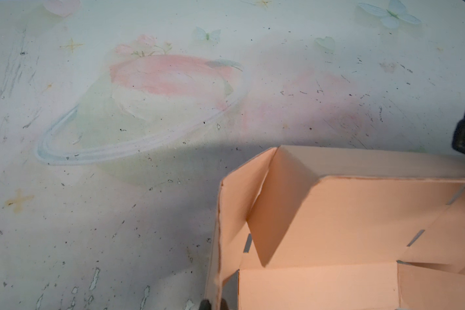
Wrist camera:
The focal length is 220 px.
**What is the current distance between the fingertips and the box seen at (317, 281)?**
5.1 inches

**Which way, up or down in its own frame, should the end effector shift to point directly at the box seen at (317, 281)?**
down

